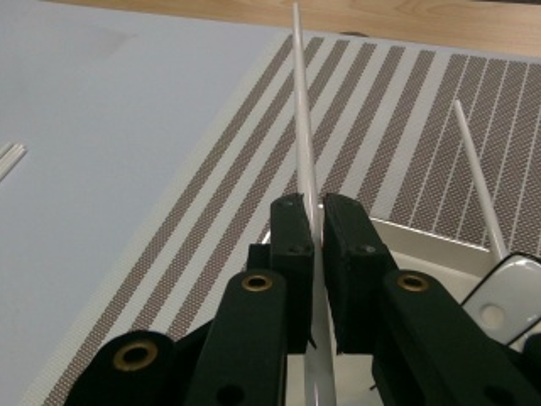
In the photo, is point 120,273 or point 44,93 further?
point 44,93

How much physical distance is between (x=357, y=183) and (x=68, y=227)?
206mm

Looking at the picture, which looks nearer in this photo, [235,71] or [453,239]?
[453,239]

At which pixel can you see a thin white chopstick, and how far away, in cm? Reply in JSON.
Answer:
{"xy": [303, 119], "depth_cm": 13.9}

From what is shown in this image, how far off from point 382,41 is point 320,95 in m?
0.072

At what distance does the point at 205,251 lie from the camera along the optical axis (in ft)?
0.755

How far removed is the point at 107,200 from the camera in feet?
0.895

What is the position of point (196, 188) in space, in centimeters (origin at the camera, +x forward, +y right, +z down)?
(25.7, -5.1, -1.0)

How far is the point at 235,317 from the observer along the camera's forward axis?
61mm

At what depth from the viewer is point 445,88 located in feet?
0.817

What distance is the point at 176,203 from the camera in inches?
10.05

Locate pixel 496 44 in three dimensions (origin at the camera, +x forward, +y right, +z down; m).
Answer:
(0.287, 0.182, -0.127)

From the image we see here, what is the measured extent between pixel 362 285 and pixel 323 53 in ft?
0.868

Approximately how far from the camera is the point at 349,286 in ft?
0.245

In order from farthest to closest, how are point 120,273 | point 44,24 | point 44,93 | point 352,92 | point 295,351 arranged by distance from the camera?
point 44,24 > point 44,93 > point 352,92 > point 120,273 > point 295,351

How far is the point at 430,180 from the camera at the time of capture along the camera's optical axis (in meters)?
0.217

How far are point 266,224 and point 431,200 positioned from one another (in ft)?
0.325

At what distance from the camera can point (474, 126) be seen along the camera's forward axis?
0.751 ft
